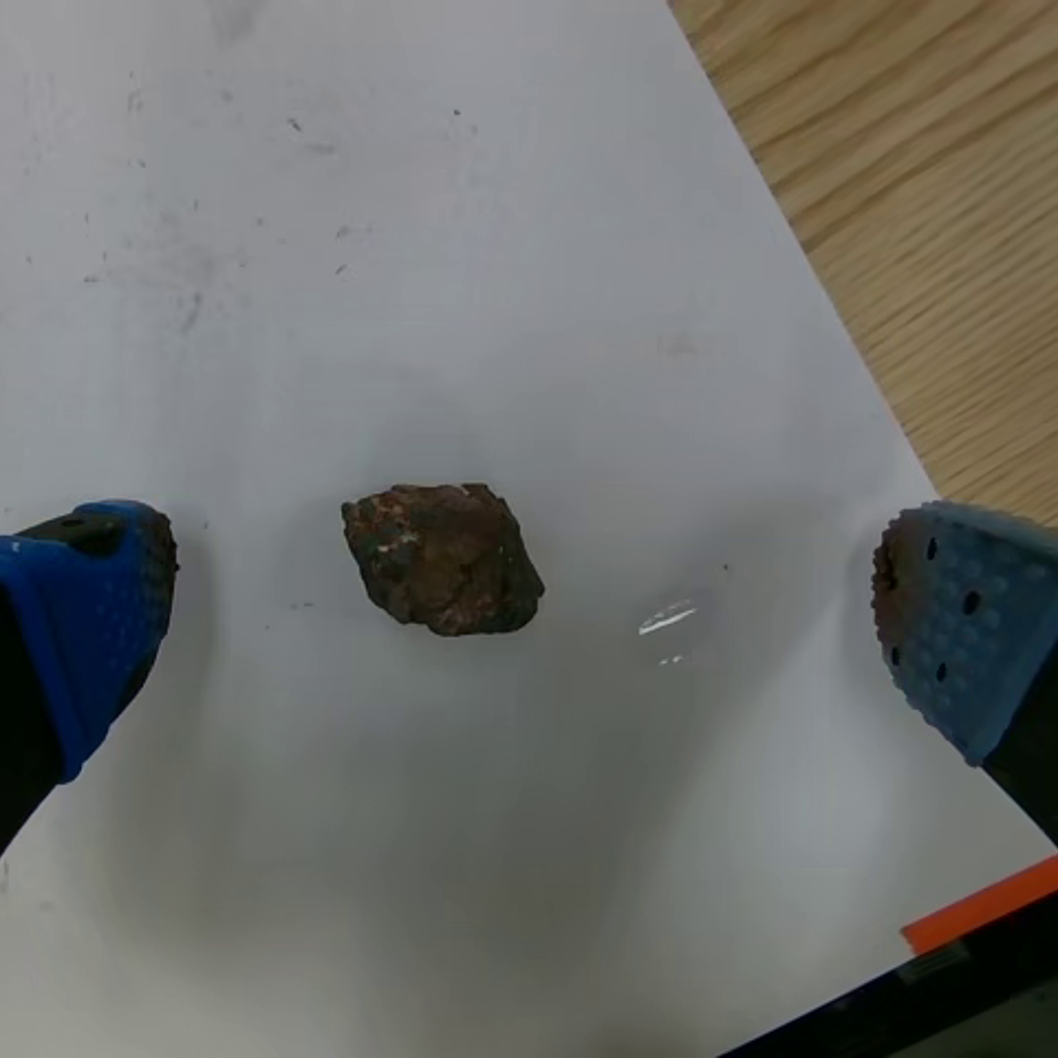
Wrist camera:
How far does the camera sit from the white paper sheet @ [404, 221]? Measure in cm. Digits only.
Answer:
10.7
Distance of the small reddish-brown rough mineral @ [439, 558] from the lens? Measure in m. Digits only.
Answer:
0.105
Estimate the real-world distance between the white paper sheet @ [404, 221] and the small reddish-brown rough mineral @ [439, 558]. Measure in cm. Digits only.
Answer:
4.2
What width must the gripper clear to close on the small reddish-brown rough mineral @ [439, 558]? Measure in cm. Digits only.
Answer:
2.2
